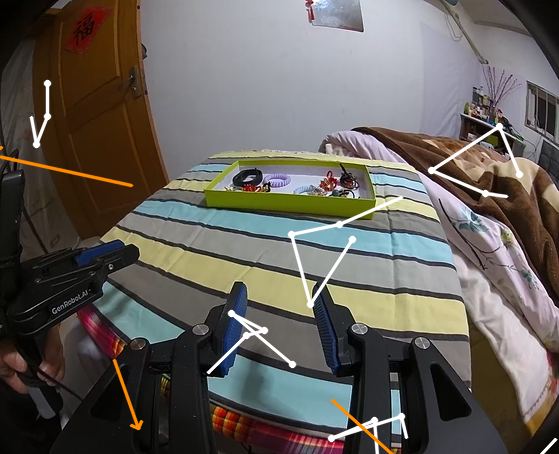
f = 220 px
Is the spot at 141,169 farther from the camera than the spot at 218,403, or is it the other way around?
The spot at 141,169.
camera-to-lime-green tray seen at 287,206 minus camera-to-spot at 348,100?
-914 mm.
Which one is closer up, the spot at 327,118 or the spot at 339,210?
The spot at 339,210.
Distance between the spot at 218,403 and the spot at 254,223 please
242 mm.
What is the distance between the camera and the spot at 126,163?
951 mm.
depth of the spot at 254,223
316 mm.
